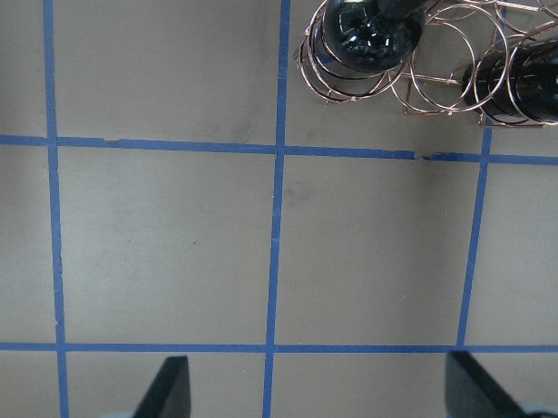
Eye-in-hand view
What is the distance between the camera and the spot at pixel (174, 291) (centimetres)? Roughly is fine.
=> About 49 cm
quick q: the spot at pixel (517, 367) under 23 cm from the cam?
=> Nope
What's the as-the-crow-flies distance from the spot at pixel (161, 226) to the spot at pixel (174, 291) (centimetres)? Roughly is fine.
=> About 8 cm
How far away does the spot at pixel (152, 208) sit from the point where this was shot (centimetres)? Roughly is fine.
=> About 47 cm
how far between the spot at pixel (488, 8) and the spot at pixel (517, 367)
Give it in centimetres. Roughly is fine.
=> About 44 cm
What's the range from the camera to the spot at pixel (488, 8) (centimetres)? Roughly is fine.
=> About 45 cm
